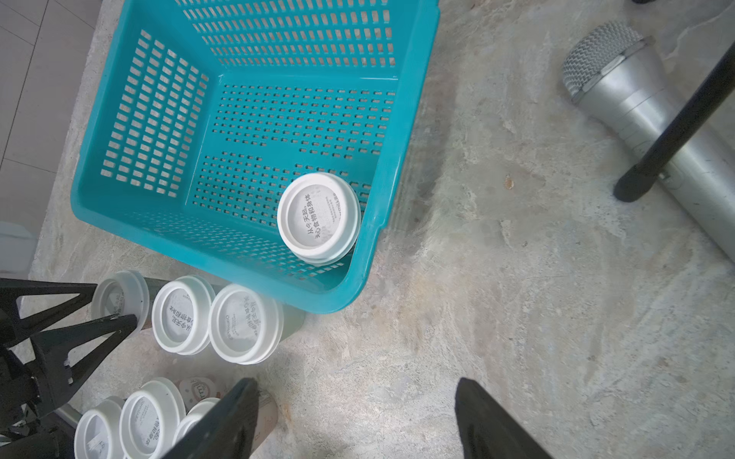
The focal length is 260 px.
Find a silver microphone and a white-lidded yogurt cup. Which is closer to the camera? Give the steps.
Silver microphone: pixel (616, 82), depth ≈ 18.6 cm
White-lidded yogurt cup: pixel (320, 217), depth ≈ 21.8 cm
Depths: 18.6 < 21.8
Closer: silver microphone
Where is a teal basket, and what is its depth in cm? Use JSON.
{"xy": [249, 94], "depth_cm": 35.4}
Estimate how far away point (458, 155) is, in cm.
25.6
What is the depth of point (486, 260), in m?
0.237
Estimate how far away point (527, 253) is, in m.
0.227
